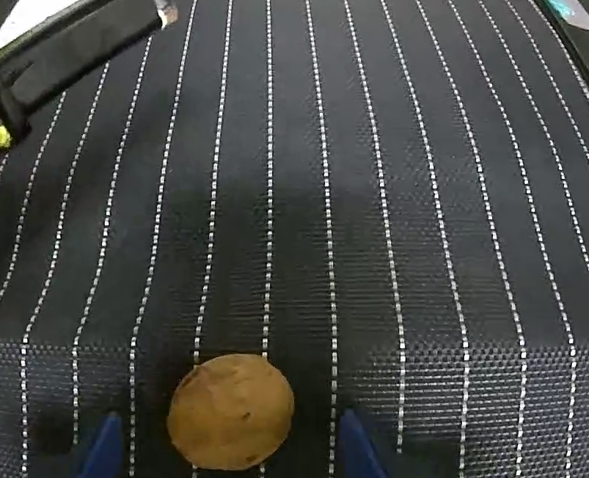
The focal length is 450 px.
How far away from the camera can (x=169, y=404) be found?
0.124 meters

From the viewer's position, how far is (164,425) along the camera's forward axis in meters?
0.122

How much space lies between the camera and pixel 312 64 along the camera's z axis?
193 mm

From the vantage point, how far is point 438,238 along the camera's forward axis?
0.151 m

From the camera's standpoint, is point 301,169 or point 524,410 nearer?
point 524,410

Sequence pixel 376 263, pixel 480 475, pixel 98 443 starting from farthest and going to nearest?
pixel 376 263 > pixel 480 475 > pixel 98 443

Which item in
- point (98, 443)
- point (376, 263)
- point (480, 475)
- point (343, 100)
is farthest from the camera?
point (343, 100)

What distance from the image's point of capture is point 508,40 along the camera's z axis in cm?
20.4

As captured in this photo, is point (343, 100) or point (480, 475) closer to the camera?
point (480, 475)

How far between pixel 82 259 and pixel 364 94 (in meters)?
0.130

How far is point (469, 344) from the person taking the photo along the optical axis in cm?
13.3

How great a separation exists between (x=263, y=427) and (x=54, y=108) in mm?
176

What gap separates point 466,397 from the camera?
0.125 meters

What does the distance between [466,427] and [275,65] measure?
0.533 feet

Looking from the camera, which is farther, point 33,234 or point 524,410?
point 33,234

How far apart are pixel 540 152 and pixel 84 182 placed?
0.615 ft

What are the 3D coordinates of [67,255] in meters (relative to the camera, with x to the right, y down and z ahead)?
(-0.084, 0.004, 0.153)

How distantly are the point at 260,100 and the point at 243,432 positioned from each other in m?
0.131

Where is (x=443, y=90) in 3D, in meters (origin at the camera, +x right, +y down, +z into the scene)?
(0.066, -0.066, 0.184)

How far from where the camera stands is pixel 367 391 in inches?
5.01

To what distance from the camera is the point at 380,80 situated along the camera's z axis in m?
0.187

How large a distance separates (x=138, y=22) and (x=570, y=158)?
17.1cm

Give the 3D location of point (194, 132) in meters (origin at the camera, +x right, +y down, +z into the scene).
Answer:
(-0.039, -0.044, 0.176)
